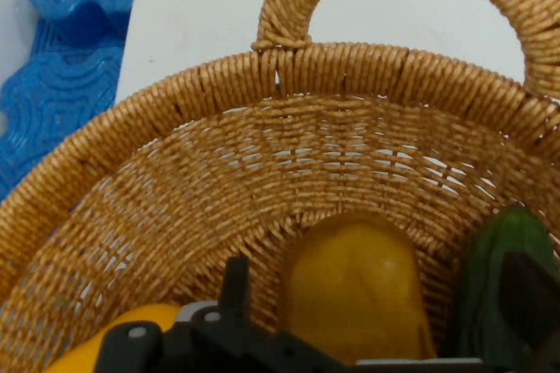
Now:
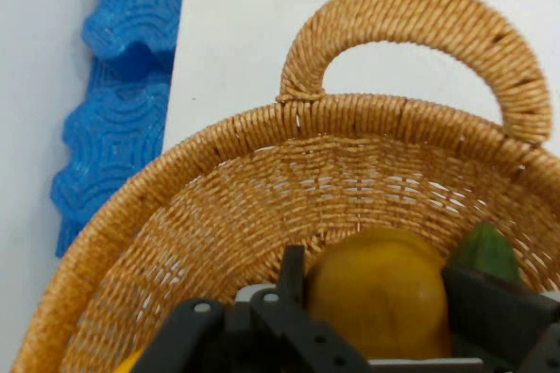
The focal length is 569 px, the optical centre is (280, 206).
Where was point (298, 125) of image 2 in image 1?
[277, 81]
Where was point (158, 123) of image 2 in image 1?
[109, 90]
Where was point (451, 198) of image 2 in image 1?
[449, 176]
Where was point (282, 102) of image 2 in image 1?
[259, 50]
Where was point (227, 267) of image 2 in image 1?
[184, 252]
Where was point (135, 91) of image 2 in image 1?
[84, 57]
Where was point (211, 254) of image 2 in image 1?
[166, 236]
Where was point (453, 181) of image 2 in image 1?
[454, 155]
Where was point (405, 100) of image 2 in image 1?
[407, 51]
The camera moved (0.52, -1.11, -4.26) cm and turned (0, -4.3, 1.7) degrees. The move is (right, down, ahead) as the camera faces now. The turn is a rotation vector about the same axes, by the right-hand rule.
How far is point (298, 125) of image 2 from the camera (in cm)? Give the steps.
In image 1: (277, 81)
Lens distortion: small
Corrected for the turn = (277, 81) rotated by (0, 4.3, -1.7) degrees = (316, 80)
Shift in y = 80 - 125 = -45 px
Pixels from centre = 80 - 206 = -126 px
Depth = (focal length · move down - pixels from centre · move ahead) / shift = (569 · (-1.11) - (-126) · (-4.26)) / (-45) = (-631.59 - 536.76) / (-45) = -1168.35 / (-45) = 26.0 cm
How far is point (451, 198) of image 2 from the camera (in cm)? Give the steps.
In image 1: (449, 176)
Lens distortion: small
Corrected for the turn = (449, 176) rotated by (0, 4.3, -1.7) degrees = (496, 169)
Shift in x = 496 - 451 = 45 px
Pixels from centre = 496 - 280 = 216 px
Depth = (focal length · move right - pixels from centre · move ahead) / shift = (569 · 0.52 - 216 · (-4.26)) / 45 = (295.88 - (-920.16)) / 45 = 1216.04 / 45 = 27.0 cm
